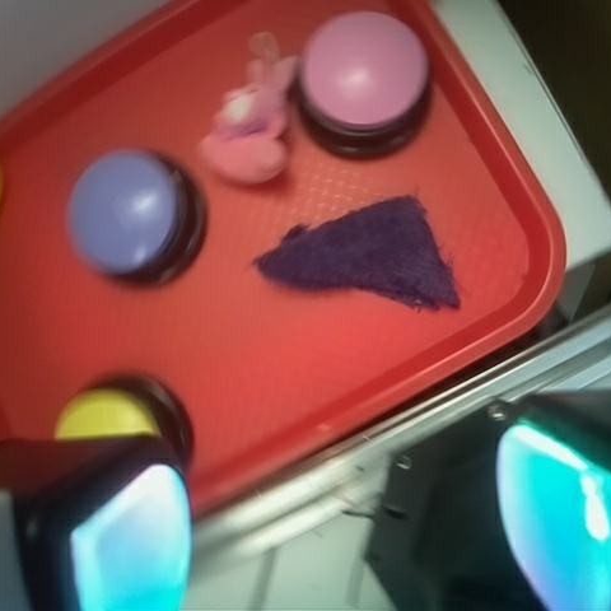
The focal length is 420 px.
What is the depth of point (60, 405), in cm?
28.4
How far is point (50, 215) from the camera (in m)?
0.288
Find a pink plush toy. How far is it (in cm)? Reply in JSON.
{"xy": [242, 147], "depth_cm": 24.7}
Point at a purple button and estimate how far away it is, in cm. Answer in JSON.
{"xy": [124, 210], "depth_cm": 24.4}
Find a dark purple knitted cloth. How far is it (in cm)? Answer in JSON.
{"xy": [381, 251], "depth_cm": 25.2}
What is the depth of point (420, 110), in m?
0.258
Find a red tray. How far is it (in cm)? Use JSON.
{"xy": [276, 369], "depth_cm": 27.2}
